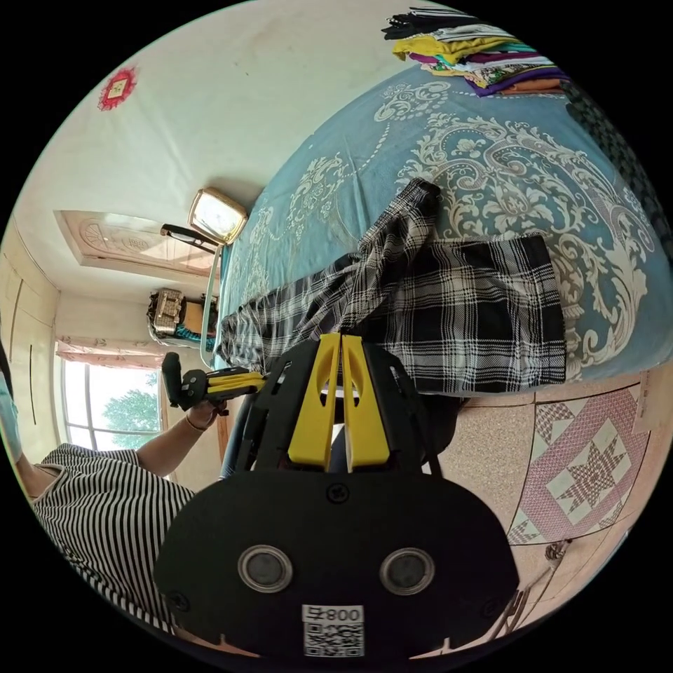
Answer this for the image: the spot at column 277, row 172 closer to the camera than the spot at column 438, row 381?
no
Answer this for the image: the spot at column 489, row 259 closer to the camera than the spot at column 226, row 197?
yes
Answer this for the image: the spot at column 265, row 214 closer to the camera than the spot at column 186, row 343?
yes
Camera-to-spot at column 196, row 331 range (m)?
2.986 meters
